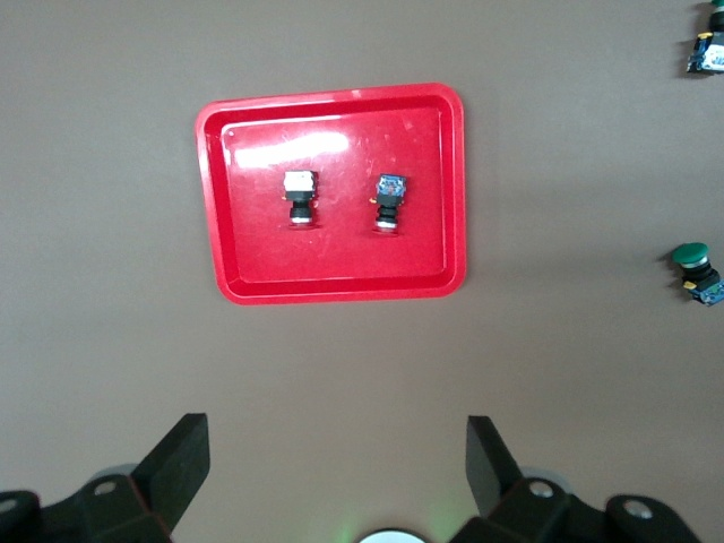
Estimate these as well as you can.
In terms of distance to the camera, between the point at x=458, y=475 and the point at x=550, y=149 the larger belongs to the point at x=458, y=475.
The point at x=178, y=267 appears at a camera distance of 622 millimetres.
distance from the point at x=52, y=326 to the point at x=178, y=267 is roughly 228 millimetres
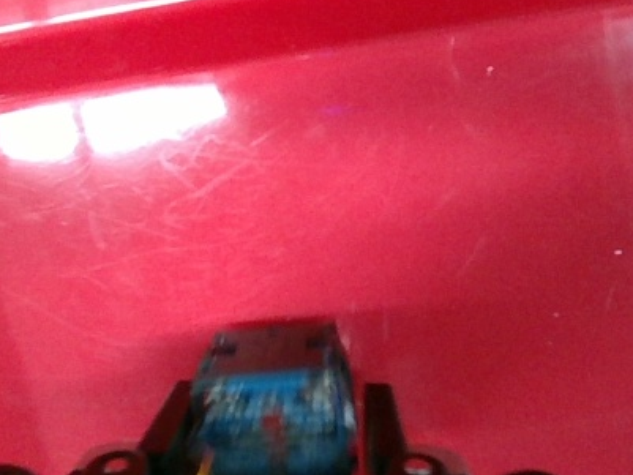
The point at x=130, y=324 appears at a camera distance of 170 millimetres.
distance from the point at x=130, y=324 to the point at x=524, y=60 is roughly 124 millimetres
